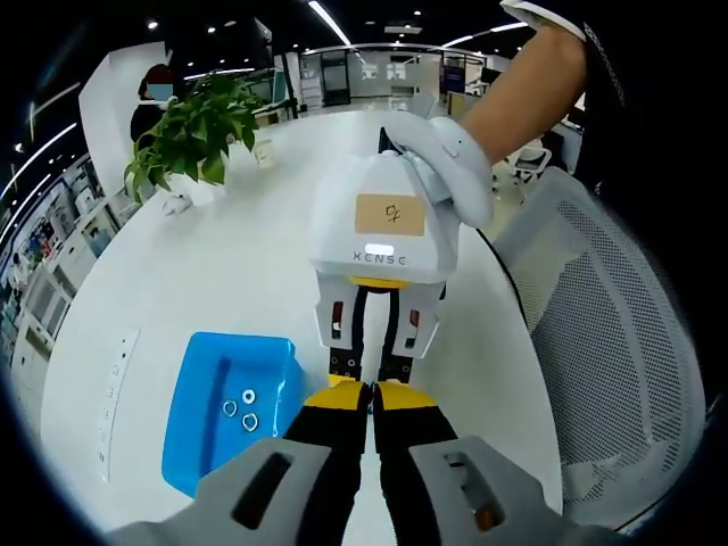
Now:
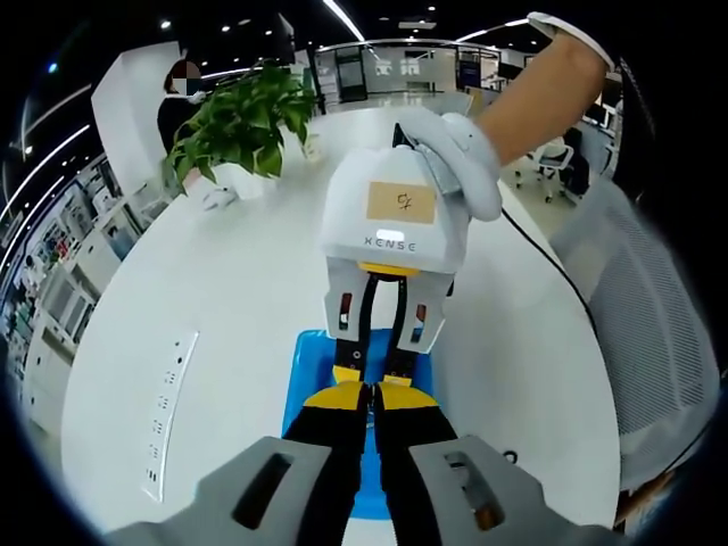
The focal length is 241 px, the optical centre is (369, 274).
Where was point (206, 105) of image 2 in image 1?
[165, 115]
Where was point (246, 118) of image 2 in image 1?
[190, 130]
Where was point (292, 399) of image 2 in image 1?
[178, 392]
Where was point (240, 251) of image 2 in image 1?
[181, 257]
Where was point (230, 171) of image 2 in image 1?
[181, 179]
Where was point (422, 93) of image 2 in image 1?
[406, 98]
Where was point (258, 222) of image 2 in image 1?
[202, 229]
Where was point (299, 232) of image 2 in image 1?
[231, 239]
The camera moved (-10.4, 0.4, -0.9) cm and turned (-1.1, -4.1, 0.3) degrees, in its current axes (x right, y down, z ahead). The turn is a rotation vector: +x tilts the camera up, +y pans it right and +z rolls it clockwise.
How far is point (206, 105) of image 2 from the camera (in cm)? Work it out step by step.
Match in image 1: (165, 115)
Lens distortion: too large to triangulate
Depth by eye ≈ 38.0 cm
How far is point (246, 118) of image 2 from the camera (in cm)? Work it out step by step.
Match in image 1: (190, 130)
Lens distortion: too large to triangulate
Depth by eye ≈ 34.6 cm
